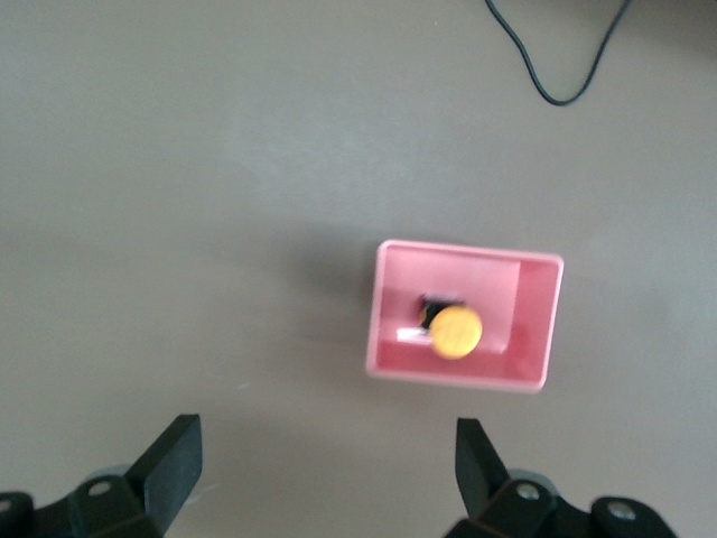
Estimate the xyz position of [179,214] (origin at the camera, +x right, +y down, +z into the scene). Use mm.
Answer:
(-169, -52, 401)

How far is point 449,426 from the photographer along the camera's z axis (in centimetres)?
42.7

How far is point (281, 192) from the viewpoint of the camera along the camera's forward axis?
398 millimetres

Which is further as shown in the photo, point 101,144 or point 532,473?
point 532,473

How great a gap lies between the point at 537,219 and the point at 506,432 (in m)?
0.210

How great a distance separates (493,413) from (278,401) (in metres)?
0.212

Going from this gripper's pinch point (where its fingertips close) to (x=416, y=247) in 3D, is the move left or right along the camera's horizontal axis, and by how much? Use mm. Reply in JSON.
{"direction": "right", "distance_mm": 54}

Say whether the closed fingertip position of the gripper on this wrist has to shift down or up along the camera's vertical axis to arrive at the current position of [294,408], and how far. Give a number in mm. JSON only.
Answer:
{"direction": "down", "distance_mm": 76}

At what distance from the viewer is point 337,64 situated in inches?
15.08

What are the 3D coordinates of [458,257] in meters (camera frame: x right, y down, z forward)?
(0.090, -0.013, 0.402)

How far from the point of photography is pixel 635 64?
0.381 metres

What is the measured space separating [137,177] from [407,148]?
249 mm

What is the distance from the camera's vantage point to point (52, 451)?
43.3 cm

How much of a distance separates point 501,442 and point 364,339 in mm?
172

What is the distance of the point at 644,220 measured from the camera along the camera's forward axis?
1.308 feet

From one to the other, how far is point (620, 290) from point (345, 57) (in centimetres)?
33.3

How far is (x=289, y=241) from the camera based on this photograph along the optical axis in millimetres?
404

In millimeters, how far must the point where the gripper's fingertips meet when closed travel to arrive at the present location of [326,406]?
273

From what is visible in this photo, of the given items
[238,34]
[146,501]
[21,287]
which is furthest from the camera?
[21,287]

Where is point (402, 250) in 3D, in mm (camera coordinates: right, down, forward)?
(38, -19, 401)

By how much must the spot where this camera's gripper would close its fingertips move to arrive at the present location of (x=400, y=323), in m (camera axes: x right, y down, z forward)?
(0.048, -0.010, 0.247)

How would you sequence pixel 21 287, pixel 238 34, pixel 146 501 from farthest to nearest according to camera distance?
1. pixel 21 287
2. pixel 238 34
3. pixel 146 501

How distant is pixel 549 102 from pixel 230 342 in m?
0.369

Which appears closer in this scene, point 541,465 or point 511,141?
point 511,141

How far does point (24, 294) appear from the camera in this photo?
412 mm

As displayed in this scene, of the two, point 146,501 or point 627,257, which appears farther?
point 627,257

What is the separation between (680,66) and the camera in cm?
38.1
